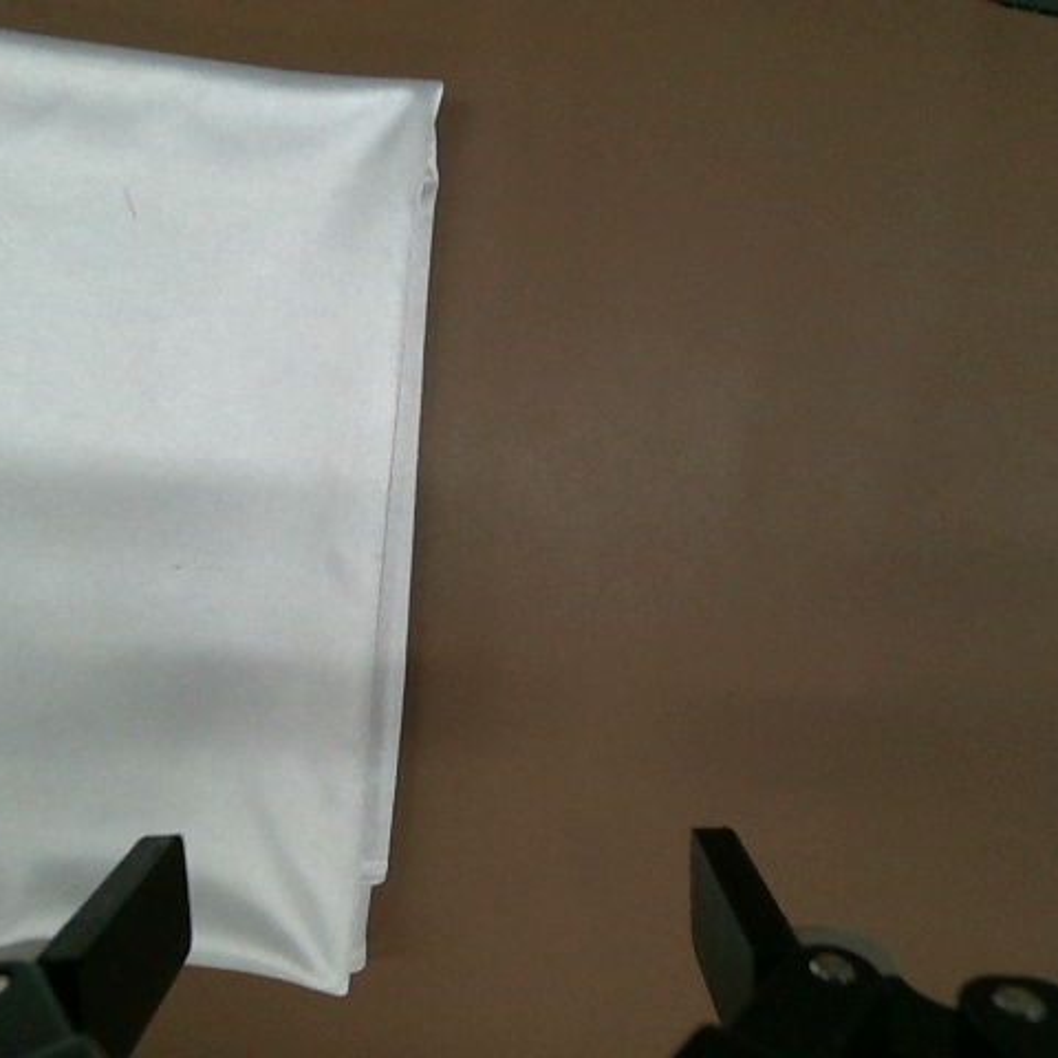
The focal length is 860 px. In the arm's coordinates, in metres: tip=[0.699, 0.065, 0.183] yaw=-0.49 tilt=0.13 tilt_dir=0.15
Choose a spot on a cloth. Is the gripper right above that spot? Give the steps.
Cloth: at (98, 486)
Going straight down, the gripper lands at: (422, 662)
Gap right in the image: about -0.122 m
Gap up in the image: about 0.072 m
Image right, in the arm's axes = (cos(yaw), sin(yaw)) = (cos(-0.49), sin(-0.49)) = (0.882, -0.471)
Image up, in the arm's axes = (-sin(yaw), cos(yaw)) = (0.471, 0.882)
Move = gap right * image right + gap up * image up = -0.122 * (0.882, -0.471) + 0.072 * (0.471, 0.882) = (-0.074, 0.121) m
Target = tip + move = (0.699, 0.065) + (-0.074, 0.121) = (0.625, 0.186) m
Length of the move = sqrt((-0.074)^2 + 0.121^2) = 0.142 m
Lined up (within 0.02 m)? 0.142 >= 0.02, so no
